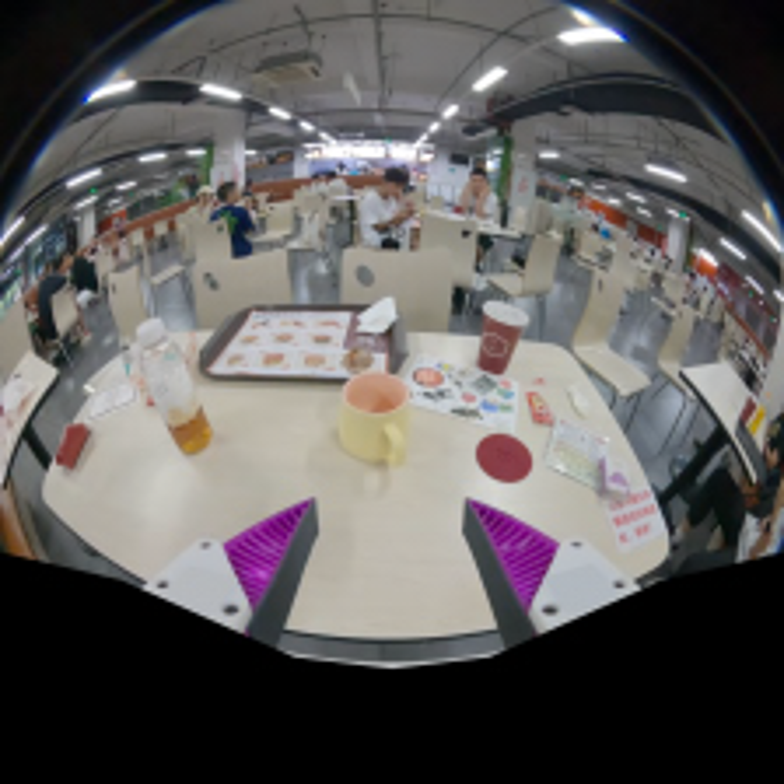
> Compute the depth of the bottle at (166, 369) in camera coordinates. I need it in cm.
Somewhere near 30.2 cm.
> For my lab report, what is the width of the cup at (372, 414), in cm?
8.3 cm or so.
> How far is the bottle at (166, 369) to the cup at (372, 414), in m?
Straight line: 0.269 m.
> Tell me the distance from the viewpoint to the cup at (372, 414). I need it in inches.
That's 14.0 in.
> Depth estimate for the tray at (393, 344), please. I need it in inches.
It's 23.8 in away.
